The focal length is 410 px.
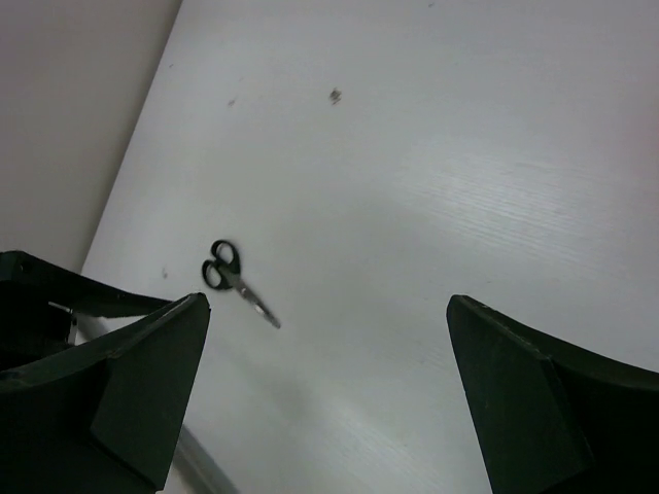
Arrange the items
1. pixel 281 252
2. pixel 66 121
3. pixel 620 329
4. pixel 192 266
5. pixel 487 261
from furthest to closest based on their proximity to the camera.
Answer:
pixel 66 121
pixel 192 266
pixel 281 252
pixel 487 261
pixel 620 329

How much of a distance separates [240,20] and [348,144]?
0.346m

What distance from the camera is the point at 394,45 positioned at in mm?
427

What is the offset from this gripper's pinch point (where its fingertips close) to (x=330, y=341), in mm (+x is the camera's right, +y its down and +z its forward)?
(4, 73, 246)

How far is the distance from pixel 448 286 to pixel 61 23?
0.758 m

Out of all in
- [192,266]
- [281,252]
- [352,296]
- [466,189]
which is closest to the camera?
[466,189]

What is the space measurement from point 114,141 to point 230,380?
567 millimetres

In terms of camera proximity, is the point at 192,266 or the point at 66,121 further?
the point at 66,121

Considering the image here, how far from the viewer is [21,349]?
0.259m

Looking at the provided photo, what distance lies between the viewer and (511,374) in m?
0.096

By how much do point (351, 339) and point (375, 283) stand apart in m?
0.057

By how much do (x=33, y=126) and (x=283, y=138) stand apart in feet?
1.599

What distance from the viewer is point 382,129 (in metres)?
0.413

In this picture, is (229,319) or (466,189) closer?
(466,189)

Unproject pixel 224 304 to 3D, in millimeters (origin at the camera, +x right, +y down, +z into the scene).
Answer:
(-125, 73, 501)

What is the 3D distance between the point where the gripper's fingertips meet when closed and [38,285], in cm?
21.7

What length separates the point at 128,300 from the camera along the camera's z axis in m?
0.303

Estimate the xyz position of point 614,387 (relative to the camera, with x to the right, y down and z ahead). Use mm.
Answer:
(44, 22, 62)

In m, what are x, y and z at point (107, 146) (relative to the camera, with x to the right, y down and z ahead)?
(-0.422, -0.191, 0.779)

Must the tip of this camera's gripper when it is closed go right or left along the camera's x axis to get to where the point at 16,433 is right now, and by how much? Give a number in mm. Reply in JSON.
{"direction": "left", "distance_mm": 46}

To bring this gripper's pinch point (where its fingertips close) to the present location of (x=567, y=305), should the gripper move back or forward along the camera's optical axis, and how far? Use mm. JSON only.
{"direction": "forward", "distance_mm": 132}

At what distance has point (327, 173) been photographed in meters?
0.445

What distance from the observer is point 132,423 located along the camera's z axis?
0.094m

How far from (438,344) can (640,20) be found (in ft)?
0.928

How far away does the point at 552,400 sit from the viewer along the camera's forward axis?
0.257 feet

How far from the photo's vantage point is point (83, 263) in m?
0.783

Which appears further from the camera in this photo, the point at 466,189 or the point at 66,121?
the point at 66,121
